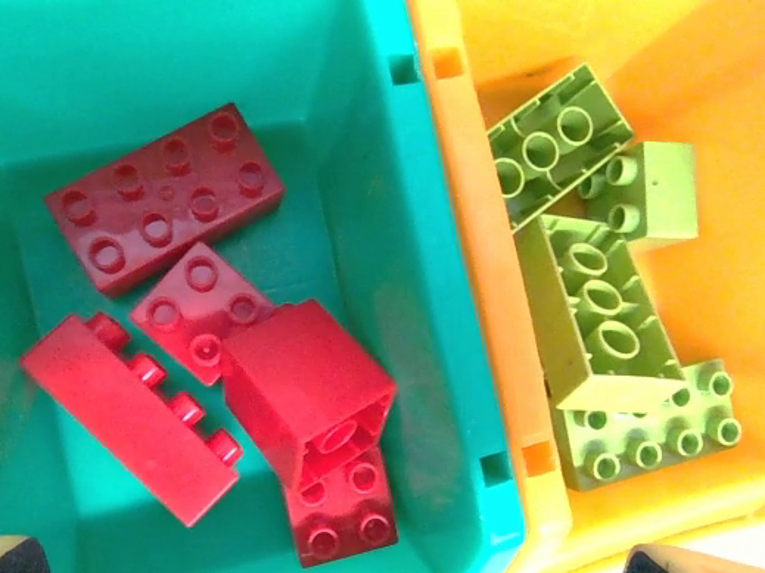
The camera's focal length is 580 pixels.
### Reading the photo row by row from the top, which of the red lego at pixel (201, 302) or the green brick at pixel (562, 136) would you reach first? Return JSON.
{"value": "the green brick"}

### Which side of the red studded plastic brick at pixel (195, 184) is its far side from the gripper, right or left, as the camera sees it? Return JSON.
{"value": "left"}

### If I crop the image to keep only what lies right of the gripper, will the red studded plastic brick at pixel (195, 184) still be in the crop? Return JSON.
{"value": "no"}

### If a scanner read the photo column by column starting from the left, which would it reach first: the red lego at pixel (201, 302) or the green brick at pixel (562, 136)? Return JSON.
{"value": "the red lego"}

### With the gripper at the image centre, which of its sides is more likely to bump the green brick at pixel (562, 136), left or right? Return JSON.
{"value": "right"}

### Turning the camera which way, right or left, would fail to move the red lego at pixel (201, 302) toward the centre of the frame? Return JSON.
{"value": "right"}

